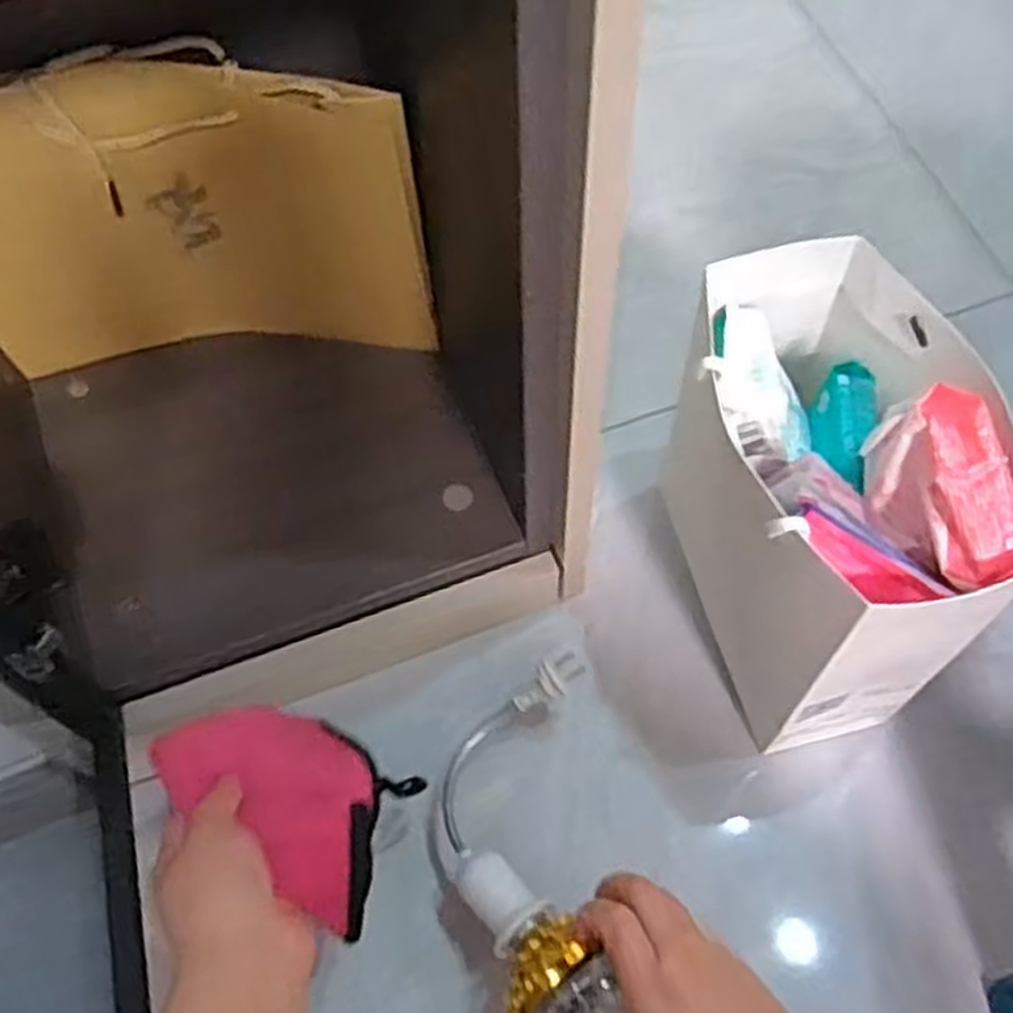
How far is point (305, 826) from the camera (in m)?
0.497
